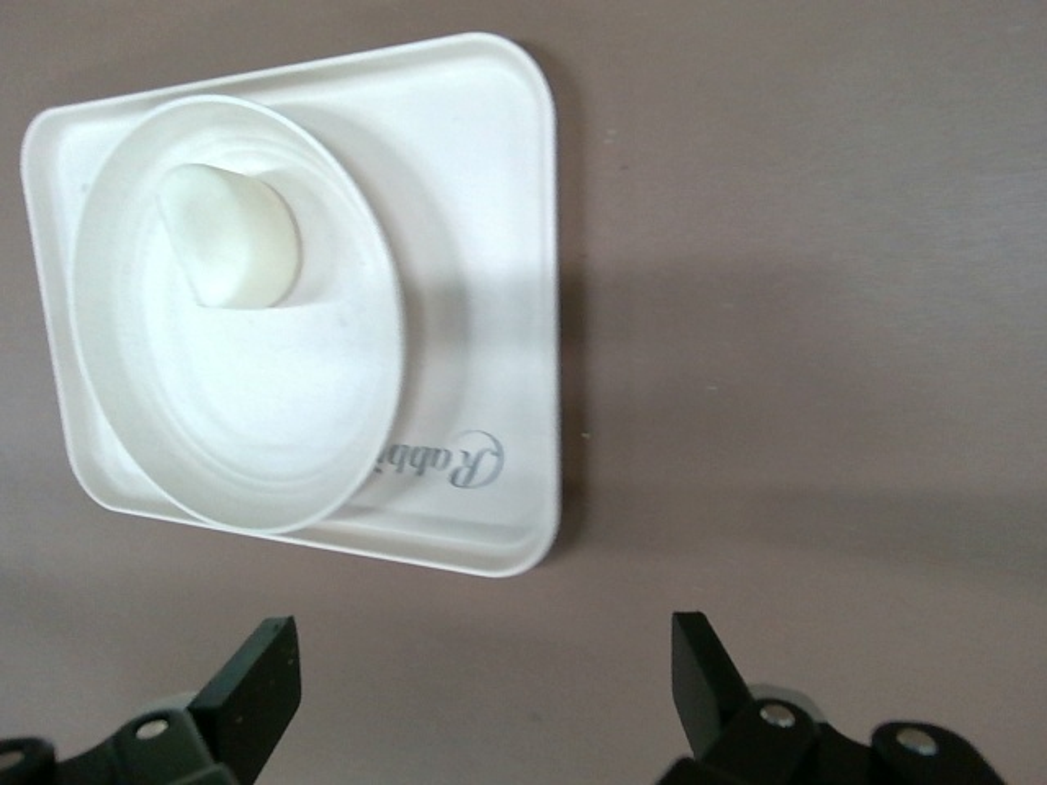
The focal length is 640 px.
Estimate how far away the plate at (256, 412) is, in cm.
30.4
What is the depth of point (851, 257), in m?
0.216
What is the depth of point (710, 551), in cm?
25.4
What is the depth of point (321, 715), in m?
0.353
